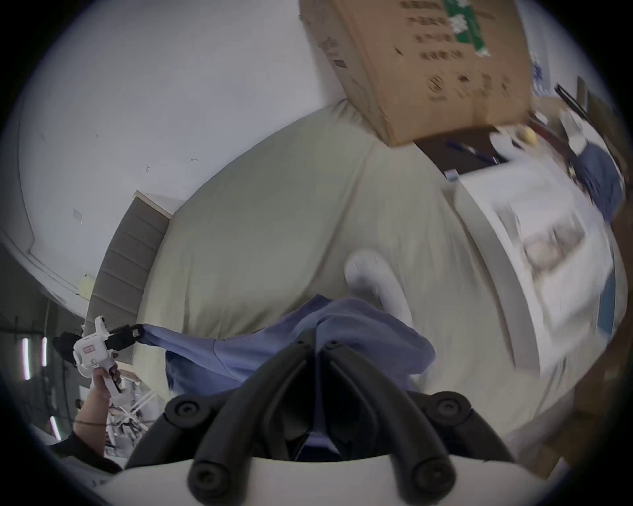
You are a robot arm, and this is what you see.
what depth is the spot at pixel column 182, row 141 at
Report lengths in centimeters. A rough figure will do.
Close to 78 cm.
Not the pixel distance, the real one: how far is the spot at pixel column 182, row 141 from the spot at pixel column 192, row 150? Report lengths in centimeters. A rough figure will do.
My estimate is 9 cm.
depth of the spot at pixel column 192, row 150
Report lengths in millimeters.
I'd say 844 mm.
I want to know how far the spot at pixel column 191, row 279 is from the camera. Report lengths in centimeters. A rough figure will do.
53 cm.
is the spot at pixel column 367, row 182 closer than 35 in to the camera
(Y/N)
Y
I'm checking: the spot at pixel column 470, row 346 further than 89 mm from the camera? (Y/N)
Y
